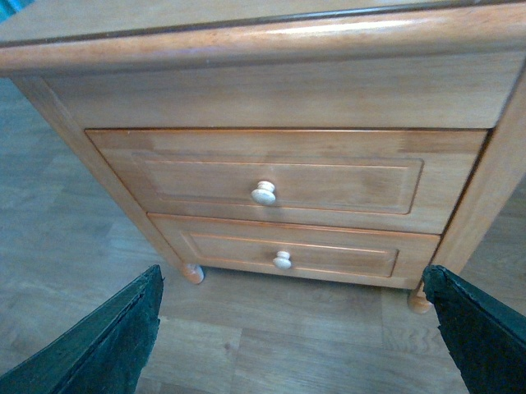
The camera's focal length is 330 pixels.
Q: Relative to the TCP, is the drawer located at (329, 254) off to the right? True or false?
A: true
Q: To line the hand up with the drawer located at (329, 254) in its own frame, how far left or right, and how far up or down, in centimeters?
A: 7.9 cm to the right, 20.8 cm down
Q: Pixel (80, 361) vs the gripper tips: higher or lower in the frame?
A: lower
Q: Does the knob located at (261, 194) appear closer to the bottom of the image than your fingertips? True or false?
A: false
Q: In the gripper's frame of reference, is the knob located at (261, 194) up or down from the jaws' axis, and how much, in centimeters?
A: 9.0 cm down
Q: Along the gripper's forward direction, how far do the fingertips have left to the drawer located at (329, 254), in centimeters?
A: 26.4 cm
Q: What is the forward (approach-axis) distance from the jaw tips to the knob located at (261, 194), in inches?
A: 8.4 in
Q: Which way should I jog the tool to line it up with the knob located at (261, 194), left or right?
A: left
